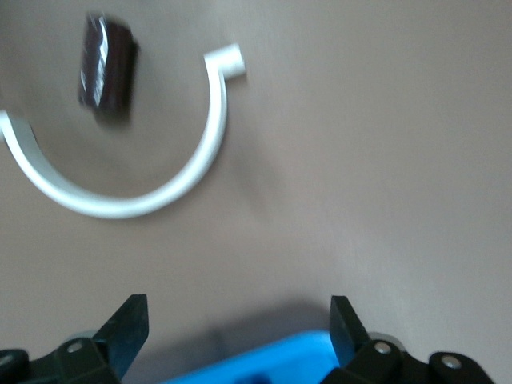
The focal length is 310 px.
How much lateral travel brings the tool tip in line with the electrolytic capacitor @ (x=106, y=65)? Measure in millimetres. Left: 94 mm.
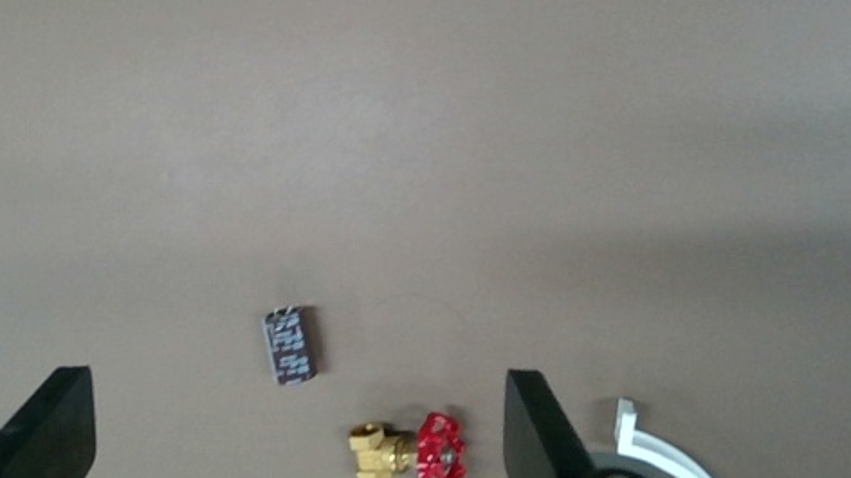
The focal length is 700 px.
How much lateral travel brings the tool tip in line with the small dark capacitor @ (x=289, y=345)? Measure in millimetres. Left: 26 mm.
